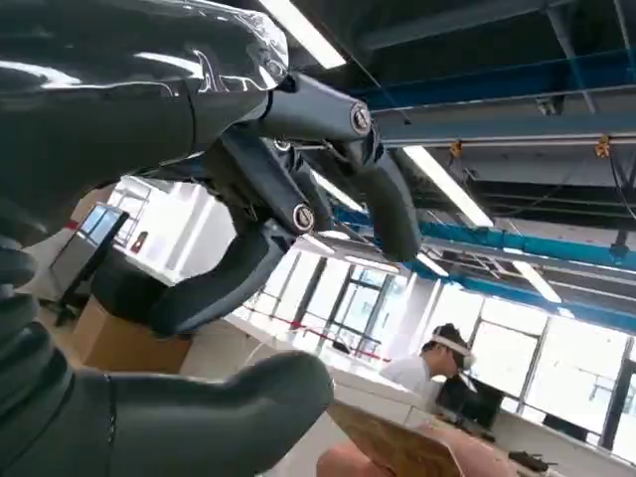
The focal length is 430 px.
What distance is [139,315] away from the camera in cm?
99.6

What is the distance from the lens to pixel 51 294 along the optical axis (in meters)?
1.211

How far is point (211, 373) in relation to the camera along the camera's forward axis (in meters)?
0.950

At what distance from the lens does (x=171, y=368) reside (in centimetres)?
105.0
